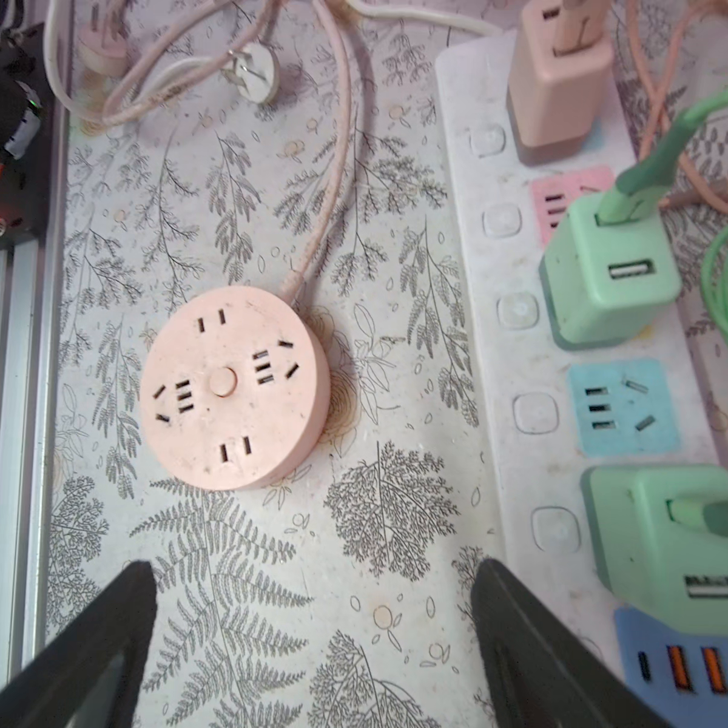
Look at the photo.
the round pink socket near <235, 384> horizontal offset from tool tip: Left: 3.7 cm.
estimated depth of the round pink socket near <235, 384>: 20.8 cm.
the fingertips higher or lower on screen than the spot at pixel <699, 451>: Lower.
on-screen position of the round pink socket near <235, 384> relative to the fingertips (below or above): Above.
